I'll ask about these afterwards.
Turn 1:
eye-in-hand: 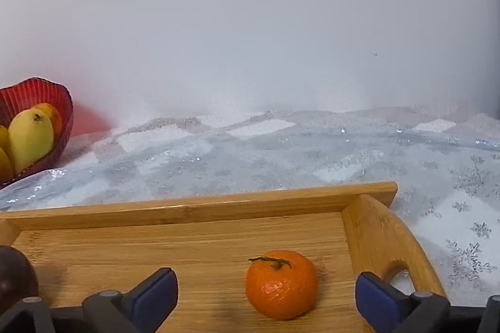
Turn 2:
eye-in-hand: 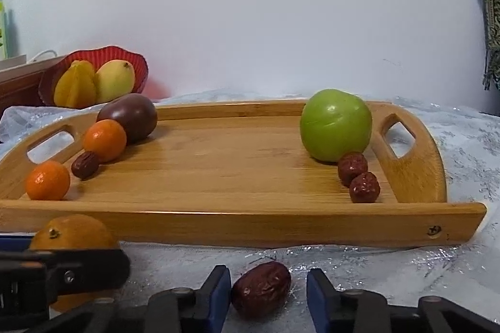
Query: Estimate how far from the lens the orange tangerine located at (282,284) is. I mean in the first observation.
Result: 18.1 centimetres
